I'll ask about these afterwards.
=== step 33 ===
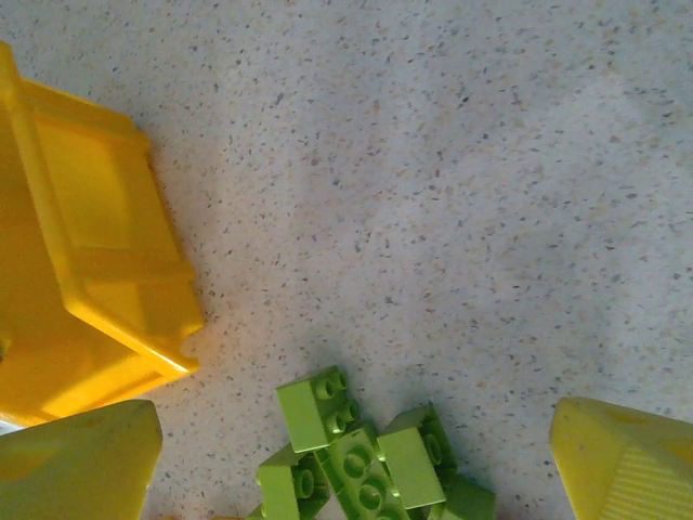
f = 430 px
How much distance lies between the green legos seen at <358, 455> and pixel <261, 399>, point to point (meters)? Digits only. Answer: 0.068
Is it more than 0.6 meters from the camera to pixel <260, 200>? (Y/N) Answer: N.
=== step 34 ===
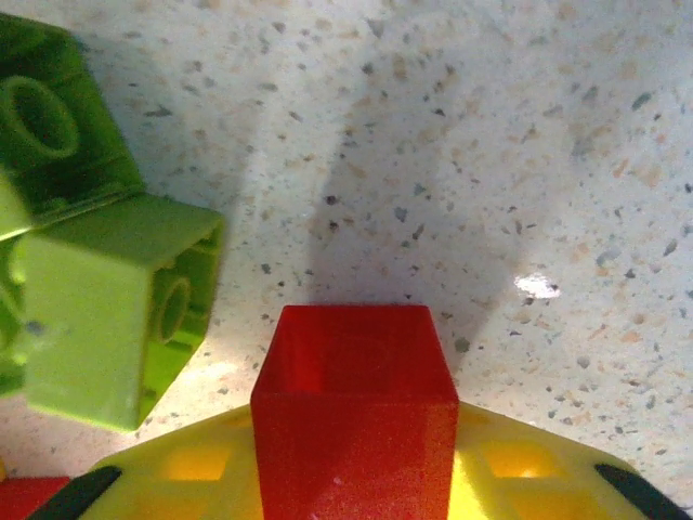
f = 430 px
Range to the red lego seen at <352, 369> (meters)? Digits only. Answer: 0.073
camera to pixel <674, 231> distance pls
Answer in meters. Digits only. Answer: 0.085
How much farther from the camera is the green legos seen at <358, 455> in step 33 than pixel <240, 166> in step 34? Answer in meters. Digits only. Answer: 0.120
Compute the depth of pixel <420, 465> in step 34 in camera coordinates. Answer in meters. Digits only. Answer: 0.073
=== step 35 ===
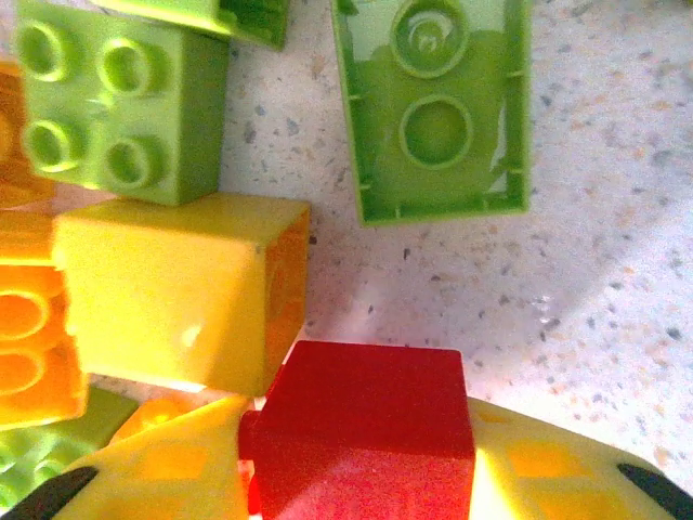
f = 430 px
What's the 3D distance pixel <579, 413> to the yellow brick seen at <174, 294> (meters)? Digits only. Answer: 0.099
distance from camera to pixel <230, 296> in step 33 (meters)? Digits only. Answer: 0.251
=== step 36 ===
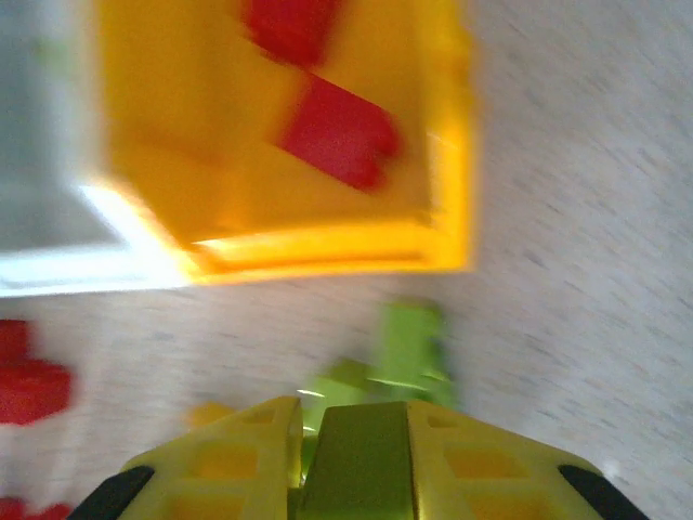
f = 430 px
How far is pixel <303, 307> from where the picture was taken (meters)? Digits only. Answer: 0.207
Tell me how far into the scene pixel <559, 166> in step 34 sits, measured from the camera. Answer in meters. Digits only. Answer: 0.082
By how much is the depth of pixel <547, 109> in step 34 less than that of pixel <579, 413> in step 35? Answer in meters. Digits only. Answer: 0.026
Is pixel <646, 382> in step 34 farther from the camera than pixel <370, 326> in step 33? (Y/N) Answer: N.
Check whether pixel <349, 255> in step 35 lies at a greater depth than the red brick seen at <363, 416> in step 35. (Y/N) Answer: Y.
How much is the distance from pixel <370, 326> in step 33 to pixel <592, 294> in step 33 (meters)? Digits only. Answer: 0.101
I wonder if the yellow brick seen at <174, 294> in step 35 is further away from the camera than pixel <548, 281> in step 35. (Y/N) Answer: N.
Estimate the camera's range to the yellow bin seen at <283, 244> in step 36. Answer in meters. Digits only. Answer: 0.164
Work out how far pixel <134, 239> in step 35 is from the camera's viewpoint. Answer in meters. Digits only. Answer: 0.072
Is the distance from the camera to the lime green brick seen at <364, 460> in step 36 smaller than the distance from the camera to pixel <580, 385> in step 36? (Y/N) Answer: Y.
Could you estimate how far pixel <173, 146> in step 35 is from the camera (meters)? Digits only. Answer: 0.079
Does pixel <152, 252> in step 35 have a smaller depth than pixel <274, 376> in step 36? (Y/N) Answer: Y.
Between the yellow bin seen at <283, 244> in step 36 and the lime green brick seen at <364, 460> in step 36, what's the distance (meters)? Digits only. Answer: 0.101
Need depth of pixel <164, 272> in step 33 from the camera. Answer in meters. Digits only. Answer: 0.232
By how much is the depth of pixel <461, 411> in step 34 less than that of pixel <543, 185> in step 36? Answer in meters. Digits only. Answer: 0.096
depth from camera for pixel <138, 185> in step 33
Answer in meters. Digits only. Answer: 0.249
